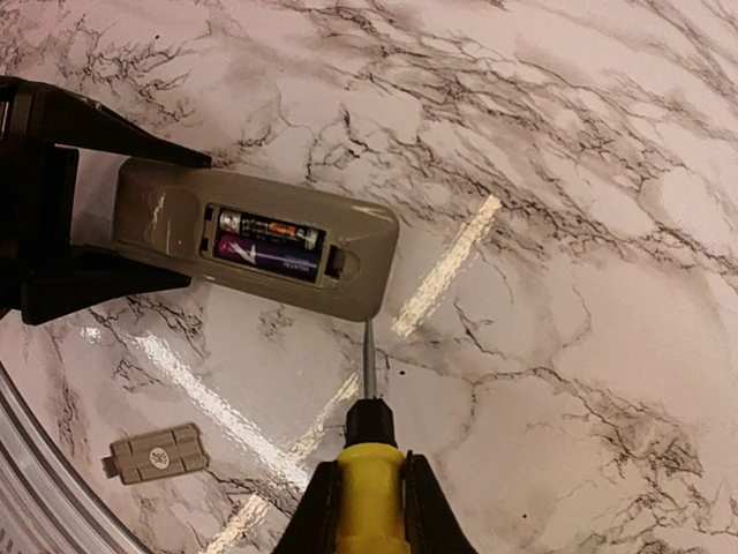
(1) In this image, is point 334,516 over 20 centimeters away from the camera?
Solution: nope
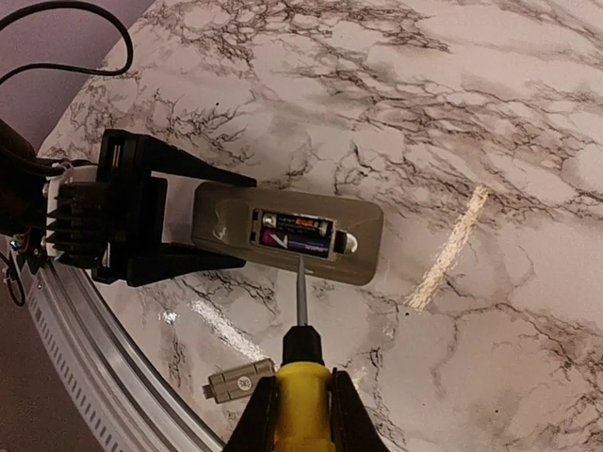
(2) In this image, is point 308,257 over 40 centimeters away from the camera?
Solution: nope
